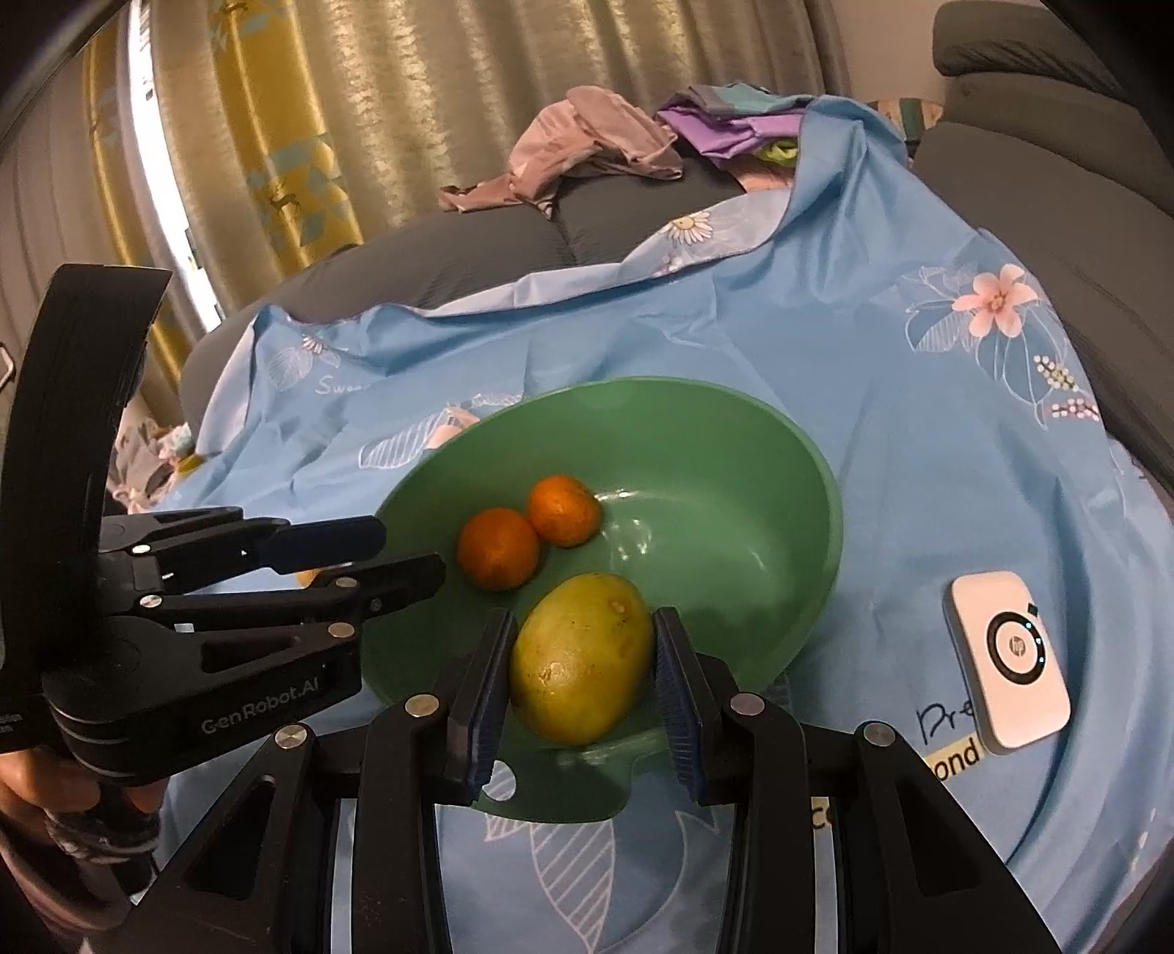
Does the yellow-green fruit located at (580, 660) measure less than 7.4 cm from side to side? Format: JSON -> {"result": true}
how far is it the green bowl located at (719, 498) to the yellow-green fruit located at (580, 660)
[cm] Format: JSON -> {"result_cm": 16.6}
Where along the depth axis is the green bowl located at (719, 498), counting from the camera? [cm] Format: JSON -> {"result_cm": 23.9}
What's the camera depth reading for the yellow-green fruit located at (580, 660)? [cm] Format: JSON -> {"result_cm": 9.5}
